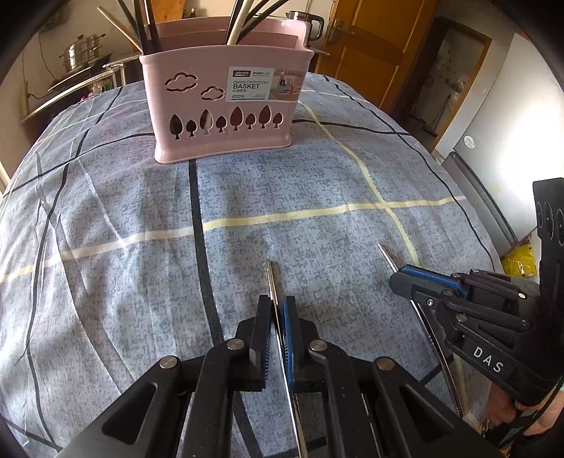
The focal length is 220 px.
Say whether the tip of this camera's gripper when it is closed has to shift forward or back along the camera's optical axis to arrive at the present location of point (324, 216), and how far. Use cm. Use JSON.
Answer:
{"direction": "forward", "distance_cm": 4.0}

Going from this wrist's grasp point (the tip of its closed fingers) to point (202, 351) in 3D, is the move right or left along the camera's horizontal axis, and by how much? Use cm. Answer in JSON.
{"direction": "left", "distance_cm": 4.3}

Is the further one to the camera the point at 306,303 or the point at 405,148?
the point at 405,148

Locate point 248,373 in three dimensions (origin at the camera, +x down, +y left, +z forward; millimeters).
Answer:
(46, 11, 69)

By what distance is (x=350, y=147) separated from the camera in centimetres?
23.7

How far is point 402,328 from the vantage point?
0.429 ft

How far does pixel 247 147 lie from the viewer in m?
0.197

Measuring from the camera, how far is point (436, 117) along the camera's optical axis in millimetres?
2481

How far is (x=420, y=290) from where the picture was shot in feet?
0.399

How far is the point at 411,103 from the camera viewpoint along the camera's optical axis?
2.165m

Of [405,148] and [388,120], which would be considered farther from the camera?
[388,120]

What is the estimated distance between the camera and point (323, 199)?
182 mm

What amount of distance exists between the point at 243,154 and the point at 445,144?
2916 millimetres

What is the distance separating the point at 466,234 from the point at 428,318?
0.161m

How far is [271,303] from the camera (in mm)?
121

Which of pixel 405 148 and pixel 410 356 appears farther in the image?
pixel 405 148

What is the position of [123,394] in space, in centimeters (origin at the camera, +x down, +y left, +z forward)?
(5.0, 5.3, 4.6)

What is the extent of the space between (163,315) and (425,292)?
6.50 inches

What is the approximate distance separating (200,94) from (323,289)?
0.588 ft

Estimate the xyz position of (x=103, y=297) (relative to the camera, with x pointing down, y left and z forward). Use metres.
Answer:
(0.033, 0.115, 0.104)

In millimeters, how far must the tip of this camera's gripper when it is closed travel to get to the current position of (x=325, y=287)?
33

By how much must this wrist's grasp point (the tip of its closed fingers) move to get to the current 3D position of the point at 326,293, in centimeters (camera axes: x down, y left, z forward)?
(-0.4, -3.1, 0.7)

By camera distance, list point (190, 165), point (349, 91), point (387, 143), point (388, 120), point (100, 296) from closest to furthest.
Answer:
point (100, 296)
point (190, 165)
point (387, 143)
point (388, 120)
point (349, 91)

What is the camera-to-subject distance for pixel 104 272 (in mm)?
112

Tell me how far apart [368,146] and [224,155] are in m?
0.188

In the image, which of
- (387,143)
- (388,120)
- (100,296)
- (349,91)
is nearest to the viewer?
(100,296)

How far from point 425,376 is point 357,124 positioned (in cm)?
33.8
